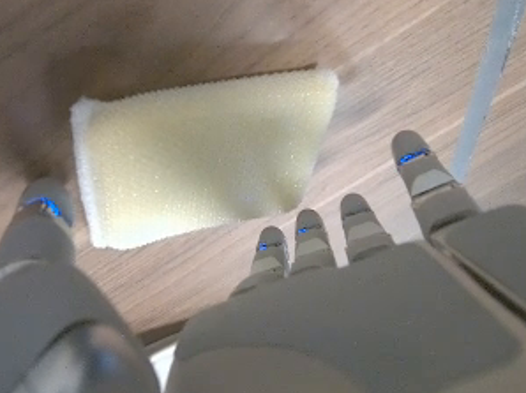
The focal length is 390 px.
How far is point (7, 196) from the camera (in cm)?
15.5
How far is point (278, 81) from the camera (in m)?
0.155
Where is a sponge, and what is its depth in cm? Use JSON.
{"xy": [196, 152], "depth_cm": 15.7}
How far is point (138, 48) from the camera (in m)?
0.131
